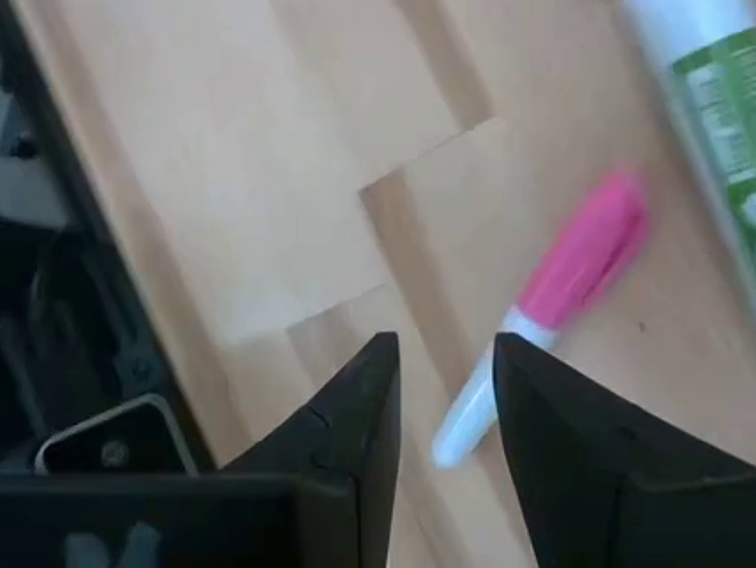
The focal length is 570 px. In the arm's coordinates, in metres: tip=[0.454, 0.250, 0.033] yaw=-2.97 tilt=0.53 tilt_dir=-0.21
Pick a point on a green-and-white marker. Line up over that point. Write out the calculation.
Green-and-white marker: pixel (693, 11)
Spot straight below the gripper: (505, 305)
Offset right in the image: about 0.037 m
Offset up in the image: about 0.062 m
Image right, in the arm's axes = (cos(yaw), sin(yaw)) = (cos(-2.97), sin(-2.97)) = (-0.985, -0.171)
Image up, in the arm's axes = (-sin(yaw), cos(yaw)) = (0.171, -0.985)
Move = offset right * image right + offset up * image up = 0.037 * (-0.985, -0.171) + 0.062 * (0.171, -0.985) = (-0.026, -0.067) m
Goal = tip + move = (0.454, 0.250) + (-0.026, -0.067) = (0.428, 0.183) m
Length of the move = sqrt((-0.026)^2 + (-0.067)^2) = 0.072 m
Lined up before moving (within 0.02 m)? 0.072 >= 0.02, so no
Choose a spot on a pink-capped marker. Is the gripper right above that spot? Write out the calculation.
Pink-capped marker: pixel (594, 251)
Spot straight below the gripper: (505, 305)
Offset right in the image: about 0.022 m
Offset up in the image: about 0.015 m
Image right, in the arm's axes = (cos(yaw), sin(yaw)) = (cos(-2.97), sin(-2.97)) = (-0.985, -0.171)
Image up, in the arm's axes = (-sin(yaw), cos(yaw)) = (0.171, -0.985)
Move = offset right * image right + offset up * image up = 0.022 * (-0.985, -0.171) + 0.015 * (0.171, -0.985) = (-0.019, -0.019) m
Goal = tip + move = (0.454, 0.250) + (-0.019, -0.019) = (0.435, 0.231) m
Length of the move = sqrt((-0.019)^2 + (-0.019)^2) = 0.027 m
Lined up (within 0.02 m)? 0.027 >= 0.02, so no
